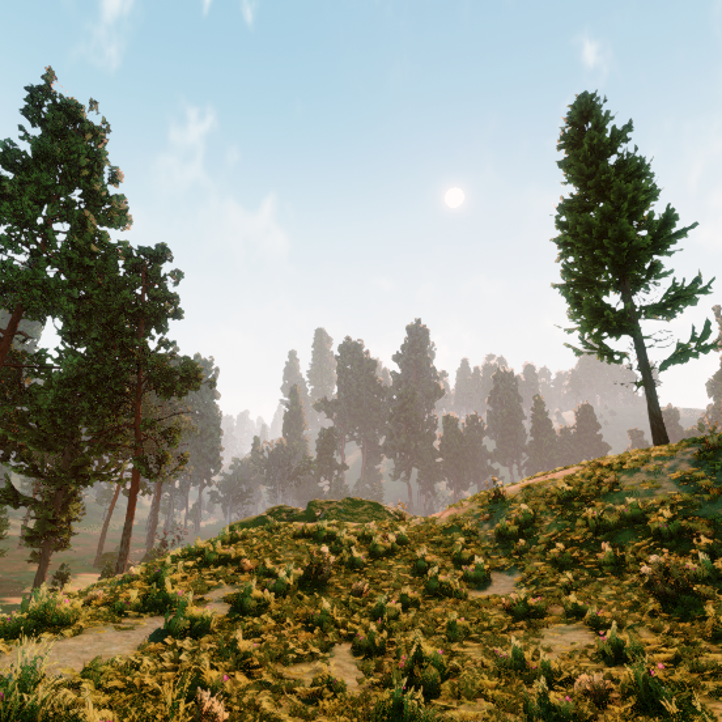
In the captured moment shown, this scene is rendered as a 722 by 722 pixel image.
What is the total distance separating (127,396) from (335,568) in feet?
92.5

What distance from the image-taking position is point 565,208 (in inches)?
765

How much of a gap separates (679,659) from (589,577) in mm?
3799

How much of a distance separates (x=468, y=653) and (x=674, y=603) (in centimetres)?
376

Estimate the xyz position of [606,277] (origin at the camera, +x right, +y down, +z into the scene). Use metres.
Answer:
(10.58, -3.53, 18.62)

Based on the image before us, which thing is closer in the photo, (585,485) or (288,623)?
(288,623)

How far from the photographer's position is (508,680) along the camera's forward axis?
490cm

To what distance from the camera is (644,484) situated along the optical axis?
37.5 ft

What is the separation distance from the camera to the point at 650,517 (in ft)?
32.2

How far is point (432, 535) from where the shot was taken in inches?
515

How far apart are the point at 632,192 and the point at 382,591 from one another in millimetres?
17623

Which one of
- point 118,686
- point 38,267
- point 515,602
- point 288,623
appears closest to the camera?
point 118,686

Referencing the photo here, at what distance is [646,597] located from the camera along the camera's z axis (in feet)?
23.5

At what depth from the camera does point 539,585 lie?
29.2ft

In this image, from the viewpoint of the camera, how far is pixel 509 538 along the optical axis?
1168 centimetres

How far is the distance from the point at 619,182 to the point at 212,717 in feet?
70.9

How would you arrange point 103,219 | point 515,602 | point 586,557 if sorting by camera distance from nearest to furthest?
point 515,602
point 586,557
point 103,219

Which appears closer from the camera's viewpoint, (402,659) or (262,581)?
(402,659)

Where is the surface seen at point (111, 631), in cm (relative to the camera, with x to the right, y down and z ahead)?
(-349, 378, 558)

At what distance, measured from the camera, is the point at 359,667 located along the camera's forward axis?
203 inches

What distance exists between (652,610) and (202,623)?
23.2 feet

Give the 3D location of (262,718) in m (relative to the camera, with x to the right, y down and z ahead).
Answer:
(-0.86, 3.10, 3.47)

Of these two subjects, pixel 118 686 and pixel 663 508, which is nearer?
pixel 118 686
